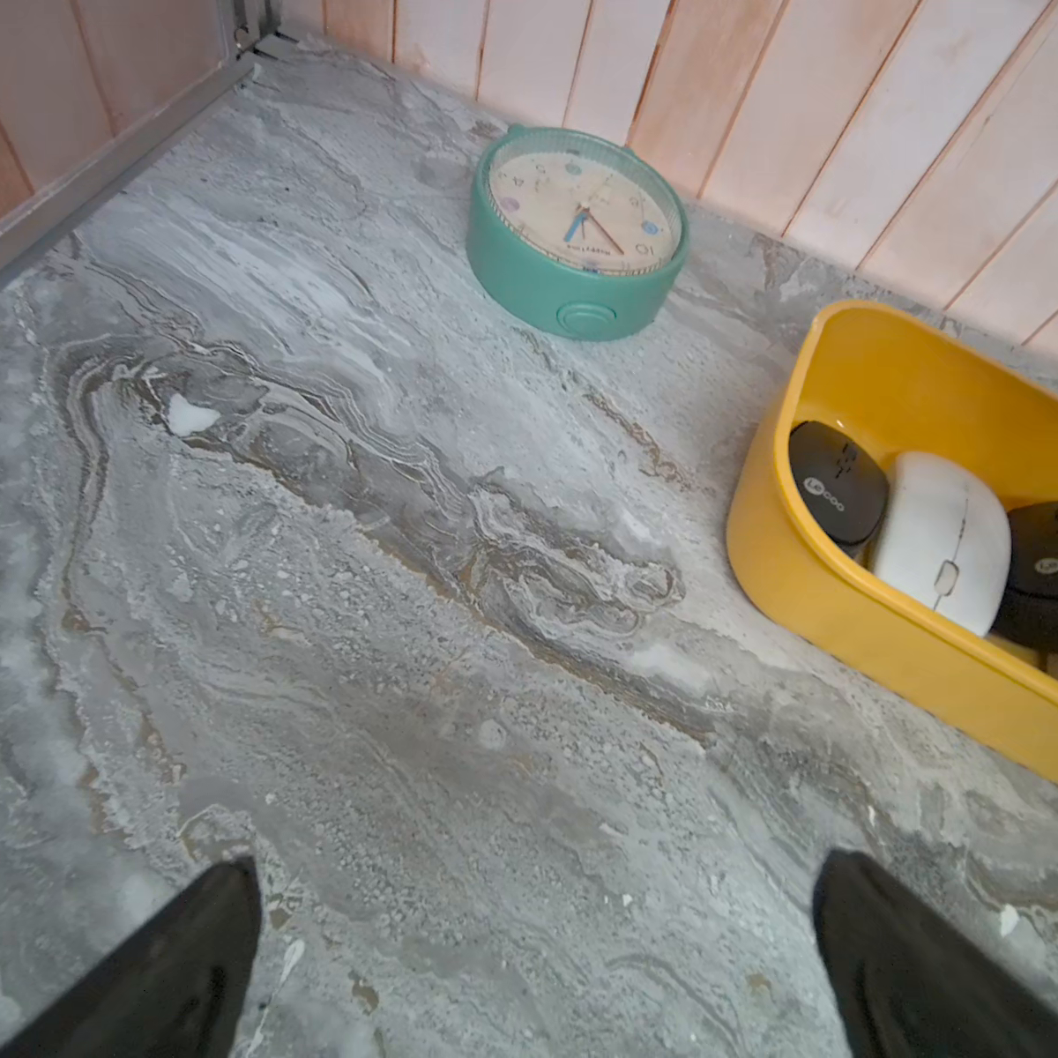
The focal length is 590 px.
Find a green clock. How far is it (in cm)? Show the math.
Pixel: (579, 222)
Opposite edges: (472, 198), (678, 273)
Size in the image = √((678 − 472)² + (273 − 198)²) = 219 px
Real size ≈ 11.3 cm
Depth = focal length × real size ÷ size in the image = 590 × 11.3 ÷ 219 = 30.4 cm
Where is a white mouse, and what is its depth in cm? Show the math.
Pixel: (943, 541)
Opposite edges: (881, 527), (1009, 558)
Size in the image = √((1009 − 881)² + (558 − 527)²) = 132 px
Real size ≈ 6.0 cm
Depth = focal length × real size ÷ size in the image = 590 × 6.0 ÷ 132 = 26.8 cm
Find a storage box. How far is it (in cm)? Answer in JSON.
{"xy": [884, 380], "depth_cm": 31.1}
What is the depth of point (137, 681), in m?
0.201
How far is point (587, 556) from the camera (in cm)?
26.3
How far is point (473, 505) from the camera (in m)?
0.262
